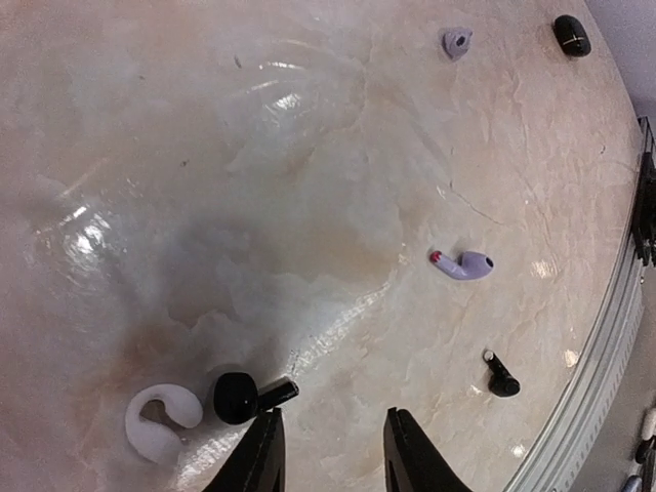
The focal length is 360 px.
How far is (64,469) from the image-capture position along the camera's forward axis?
8.6 centimetres

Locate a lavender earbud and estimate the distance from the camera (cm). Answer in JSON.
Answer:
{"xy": [464, 265], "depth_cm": 16.7}

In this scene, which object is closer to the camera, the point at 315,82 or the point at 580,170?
the point at 315,82

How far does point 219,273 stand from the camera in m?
0.119

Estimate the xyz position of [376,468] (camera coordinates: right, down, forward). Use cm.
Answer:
(2.2, 10.3, 14.6)

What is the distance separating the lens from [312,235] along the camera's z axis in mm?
136

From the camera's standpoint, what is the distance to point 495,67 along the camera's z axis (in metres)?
0.201

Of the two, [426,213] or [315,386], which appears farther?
[426,213]

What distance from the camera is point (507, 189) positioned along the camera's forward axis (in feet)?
0.642

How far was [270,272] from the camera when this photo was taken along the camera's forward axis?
128 mm

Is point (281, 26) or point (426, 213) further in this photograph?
point (426, 213)

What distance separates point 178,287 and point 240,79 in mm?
79

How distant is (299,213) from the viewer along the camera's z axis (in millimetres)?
134

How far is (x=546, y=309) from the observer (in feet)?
0.701

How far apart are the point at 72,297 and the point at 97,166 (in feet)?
0.143

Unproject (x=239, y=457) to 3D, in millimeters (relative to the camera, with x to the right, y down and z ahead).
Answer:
(-20, 47, 70)

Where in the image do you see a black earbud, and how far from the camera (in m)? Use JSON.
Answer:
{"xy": [247, 395], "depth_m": 0.114}

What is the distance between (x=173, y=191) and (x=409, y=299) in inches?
4.18

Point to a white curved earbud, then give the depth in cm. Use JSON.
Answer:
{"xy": [187, 409], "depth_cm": 11.1}

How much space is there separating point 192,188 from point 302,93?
0.058 metres
